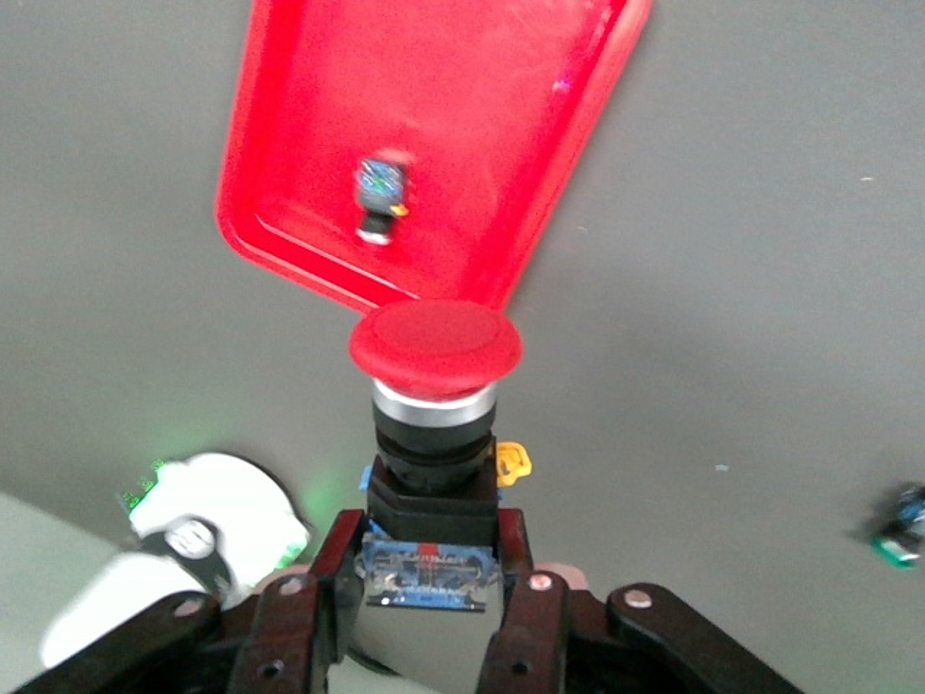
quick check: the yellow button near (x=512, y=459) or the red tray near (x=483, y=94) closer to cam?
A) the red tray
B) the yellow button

B) the yellow button

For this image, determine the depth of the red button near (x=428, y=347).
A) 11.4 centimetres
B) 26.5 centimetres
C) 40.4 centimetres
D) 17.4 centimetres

A) 11.4 centimetres

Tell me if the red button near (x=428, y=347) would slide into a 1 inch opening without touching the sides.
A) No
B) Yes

A) No

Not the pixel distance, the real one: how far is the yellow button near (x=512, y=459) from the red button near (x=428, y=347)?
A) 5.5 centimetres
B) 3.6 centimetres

A) 5.5 centimetres

